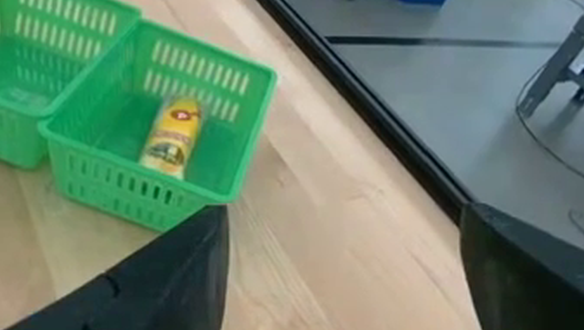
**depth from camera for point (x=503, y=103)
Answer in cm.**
About 271.5 cm.

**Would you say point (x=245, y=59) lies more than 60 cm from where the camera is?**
No.

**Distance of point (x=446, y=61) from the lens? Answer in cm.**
About 283.8 cm.

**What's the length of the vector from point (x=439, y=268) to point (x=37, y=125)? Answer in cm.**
About 28.4 cm.

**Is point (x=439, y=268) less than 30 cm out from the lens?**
No.

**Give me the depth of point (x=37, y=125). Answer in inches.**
About 12.1 in.

